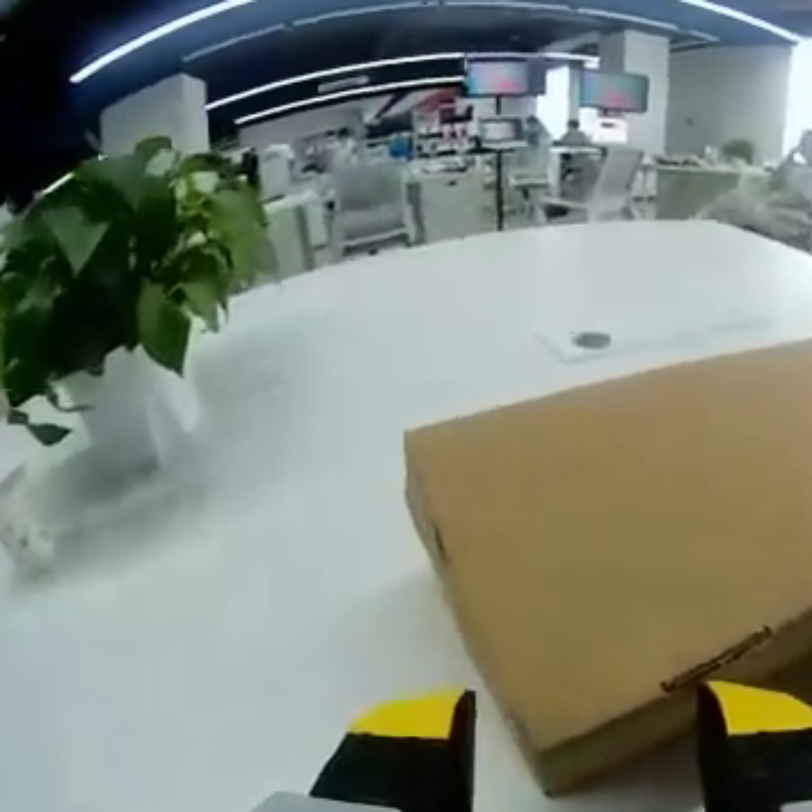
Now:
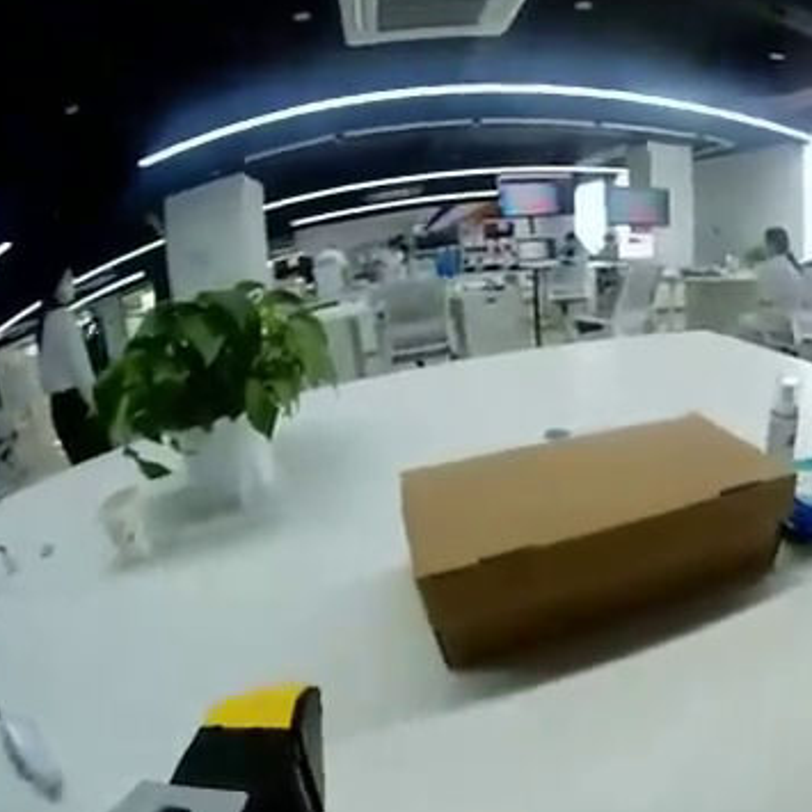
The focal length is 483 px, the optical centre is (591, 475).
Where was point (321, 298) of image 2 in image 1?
[265, 193]
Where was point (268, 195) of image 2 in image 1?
[211, 94]
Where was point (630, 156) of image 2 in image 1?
[602, 44]
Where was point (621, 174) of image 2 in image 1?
[590, 62]
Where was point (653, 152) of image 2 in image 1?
[628, 41]
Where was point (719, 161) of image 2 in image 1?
[698, 54]
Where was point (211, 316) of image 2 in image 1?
[93, 198]
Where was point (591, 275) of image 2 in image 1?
[554, 160]
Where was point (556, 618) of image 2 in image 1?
hidden
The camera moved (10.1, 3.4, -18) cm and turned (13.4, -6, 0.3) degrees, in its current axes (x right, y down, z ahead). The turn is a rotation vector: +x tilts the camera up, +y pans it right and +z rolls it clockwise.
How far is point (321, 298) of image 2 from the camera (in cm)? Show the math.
Match in image 1: (265, 193)
Lens distortion: too large to triangulate
Depth ≈ 451.6 cm
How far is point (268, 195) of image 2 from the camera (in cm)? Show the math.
Match in image 1: (211, 94)
Lens distortion: too large to triangulate
Depth ≈ 452.8 cm
